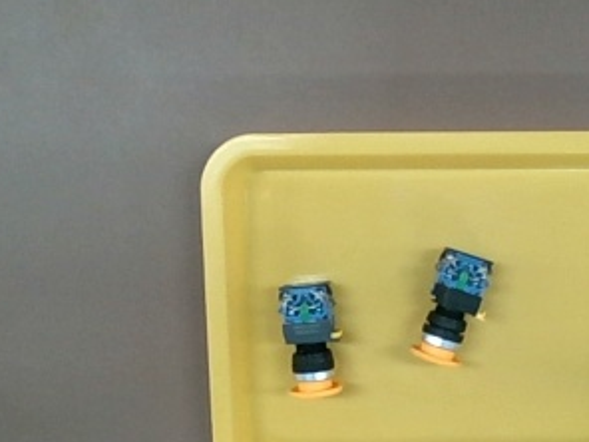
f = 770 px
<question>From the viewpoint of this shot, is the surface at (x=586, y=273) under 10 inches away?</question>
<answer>no</answer>
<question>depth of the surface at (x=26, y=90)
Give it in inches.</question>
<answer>22.5</answer>
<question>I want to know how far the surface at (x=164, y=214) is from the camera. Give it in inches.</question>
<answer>22.1</answer>
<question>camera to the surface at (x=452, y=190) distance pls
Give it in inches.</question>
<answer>21.0</answer>
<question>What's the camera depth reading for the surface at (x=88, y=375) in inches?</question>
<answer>22.7</answer>
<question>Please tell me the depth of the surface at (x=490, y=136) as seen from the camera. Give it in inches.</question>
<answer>19.8</answer>
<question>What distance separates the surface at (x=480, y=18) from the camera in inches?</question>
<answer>20.6</answer>
